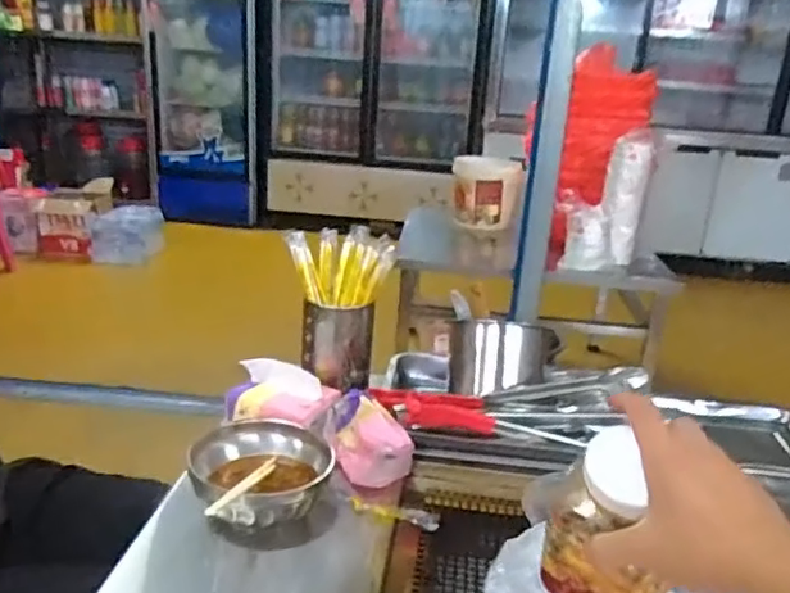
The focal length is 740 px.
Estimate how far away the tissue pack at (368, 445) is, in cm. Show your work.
Edges: (365, 394), (366, 488)
Physical size ~ 11.2 cm
Size in pixels = sqrt((366 - 365)**2 + (488 - 394)**2) = 94 px
Depth = focal length * physical size / size in pixels = 740 * 11.2 / 94 = 88.2 cm
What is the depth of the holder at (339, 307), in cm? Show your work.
Edges: (353, 225), (353, 388)
Physical size ~ 22.3 cm
Size in pixels = 388 - 225 = 163 px
Depth = focal length * physical size / size in pixels = 740 * 22.3 / 163 = 101.2 cm
